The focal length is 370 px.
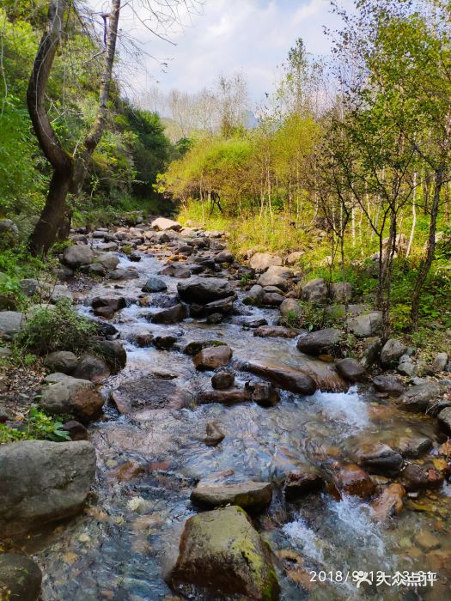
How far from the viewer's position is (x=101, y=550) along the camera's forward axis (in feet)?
9.87

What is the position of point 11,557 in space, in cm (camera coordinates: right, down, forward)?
(-143, 172, 249)

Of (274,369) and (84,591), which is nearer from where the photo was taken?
(84,591)

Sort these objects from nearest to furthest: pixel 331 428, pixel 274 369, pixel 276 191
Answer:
pixel 331 428 < pixel 274 369 < pixel 276 191

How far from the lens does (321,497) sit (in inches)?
152

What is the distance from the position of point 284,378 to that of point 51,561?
4.09 m

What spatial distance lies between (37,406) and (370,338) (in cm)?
591

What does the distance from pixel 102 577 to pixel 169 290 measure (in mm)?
9077

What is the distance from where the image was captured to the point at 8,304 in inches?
248

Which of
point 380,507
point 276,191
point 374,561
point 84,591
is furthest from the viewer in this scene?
point 276,191

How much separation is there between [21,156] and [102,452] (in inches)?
281

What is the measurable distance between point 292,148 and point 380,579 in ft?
58.6

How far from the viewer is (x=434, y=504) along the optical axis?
3822mm

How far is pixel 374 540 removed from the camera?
3.40 m

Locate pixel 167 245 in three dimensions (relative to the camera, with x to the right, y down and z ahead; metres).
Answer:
(-3.22, -3.10, 20.80)

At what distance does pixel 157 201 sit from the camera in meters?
36.4

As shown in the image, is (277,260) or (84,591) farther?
(277,260)

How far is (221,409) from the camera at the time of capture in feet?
17.7

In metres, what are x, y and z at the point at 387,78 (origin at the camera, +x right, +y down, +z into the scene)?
(3.07, -4.20, 7.04)

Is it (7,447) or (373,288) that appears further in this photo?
(373,288)

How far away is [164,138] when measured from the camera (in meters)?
35.2

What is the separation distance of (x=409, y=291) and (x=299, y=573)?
6.99 metres

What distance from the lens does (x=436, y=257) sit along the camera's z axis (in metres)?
9.23
